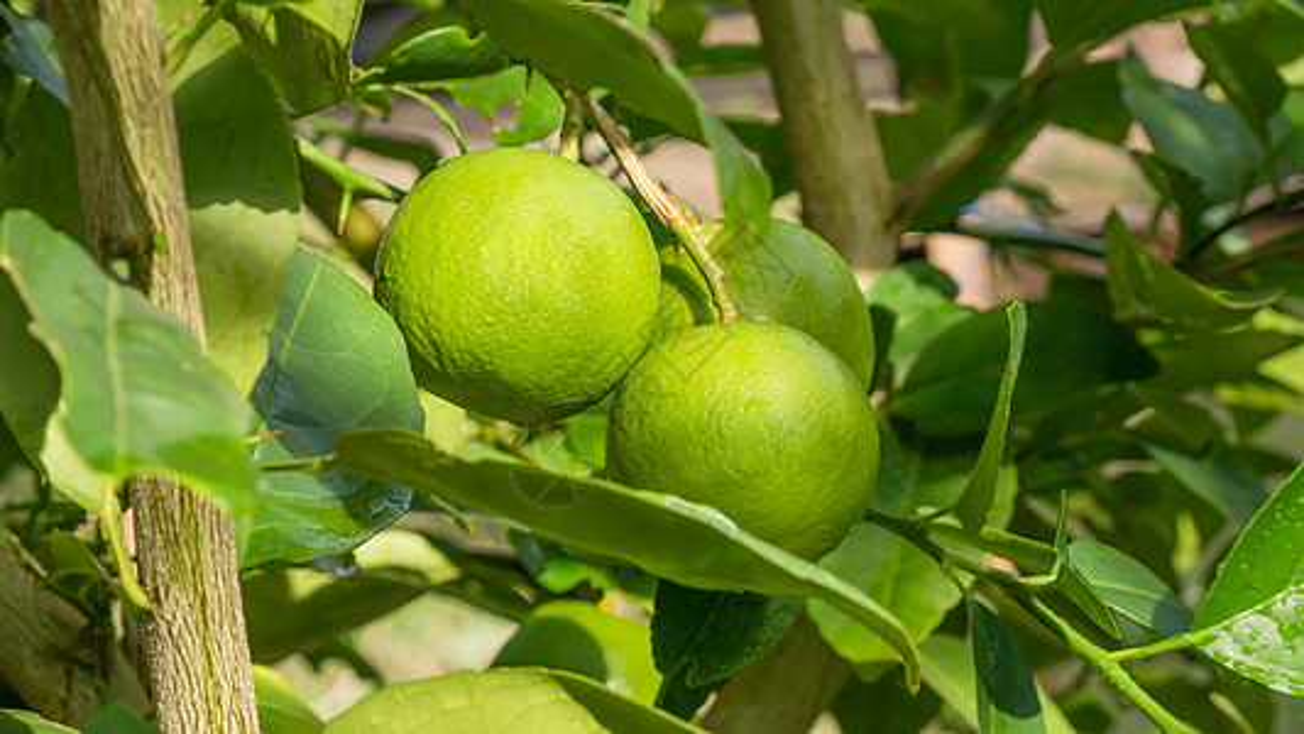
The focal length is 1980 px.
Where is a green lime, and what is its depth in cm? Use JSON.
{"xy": [519, 285], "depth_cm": 36.4}
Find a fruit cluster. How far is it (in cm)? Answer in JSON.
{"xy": [642, 331], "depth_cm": 38.6}
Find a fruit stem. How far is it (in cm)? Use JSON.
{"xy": [664, 209], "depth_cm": 38.5}
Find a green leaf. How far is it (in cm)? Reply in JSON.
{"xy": [612, 524], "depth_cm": 32.6}
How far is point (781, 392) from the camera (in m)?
0.369
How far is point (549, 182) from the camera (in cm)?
37.0
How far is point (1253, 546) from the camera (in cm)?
41.2
